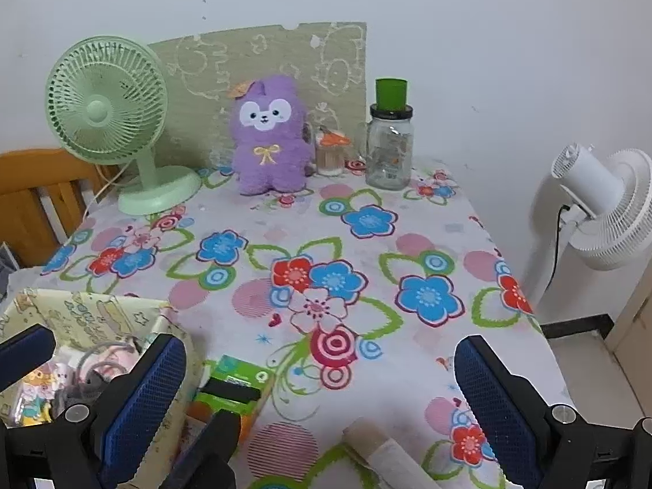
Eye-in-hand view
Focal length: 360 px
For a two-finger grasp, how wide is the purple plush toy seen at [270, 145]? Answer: 129mm
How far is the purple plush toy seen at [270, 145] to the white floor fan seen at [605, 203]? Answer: 687mm
